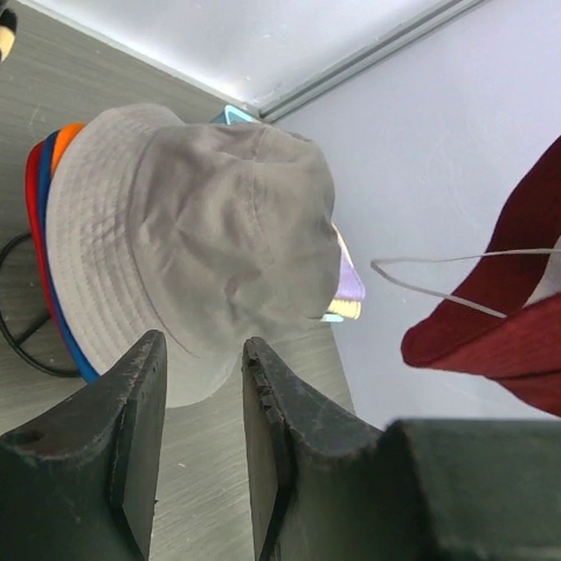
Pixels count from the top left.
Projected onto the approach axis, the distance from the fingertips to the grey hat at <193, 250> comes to 4.7 inches.
